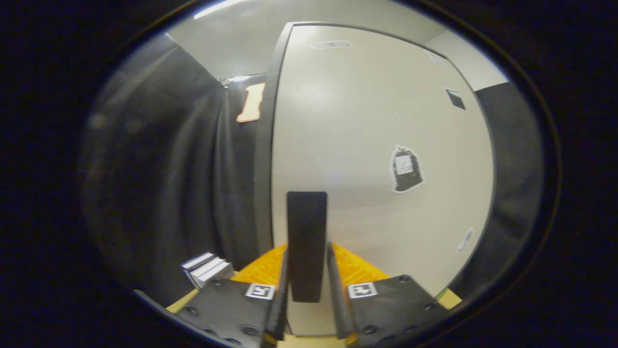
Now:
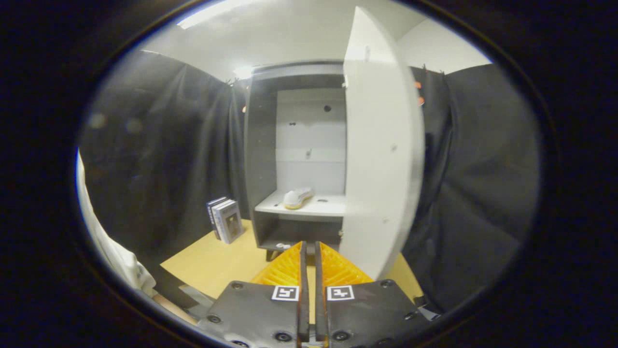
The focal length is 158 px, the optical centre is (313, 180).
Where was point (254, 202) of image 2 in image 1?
hidden
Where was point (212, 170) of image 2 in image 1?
[191, 196]
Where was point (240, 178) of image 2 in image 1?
[227, 209]
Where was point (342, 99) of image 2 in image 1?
hidden
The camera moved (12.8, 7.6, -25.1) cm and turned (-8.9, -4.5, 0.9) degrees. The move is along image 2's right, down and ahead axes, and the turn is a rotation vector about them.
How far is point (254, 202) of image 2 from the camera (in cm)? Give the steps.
In image 1: hidden, so can't triangulate
Depth by eye: about 56.0 cm
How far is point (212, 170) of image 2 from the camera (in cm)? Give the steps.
In image 1: (191, 196)
Lens distortion: too large to triangulate
Depth by eye: about 90.2 cm
